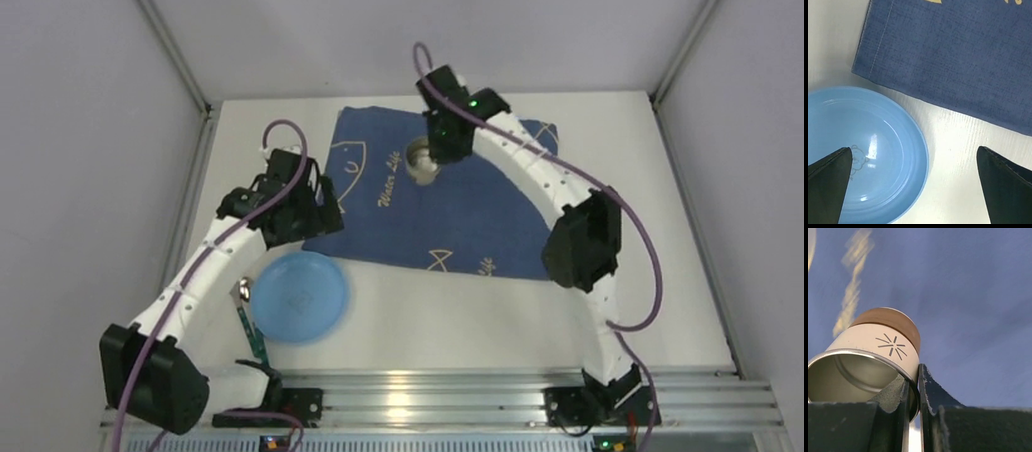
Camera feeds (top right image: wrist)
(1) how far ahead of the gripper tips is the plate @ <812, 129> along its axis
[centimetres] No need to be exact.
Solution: 9
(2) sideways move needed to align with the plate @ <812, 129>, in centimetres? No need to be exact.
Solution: 12 to the left
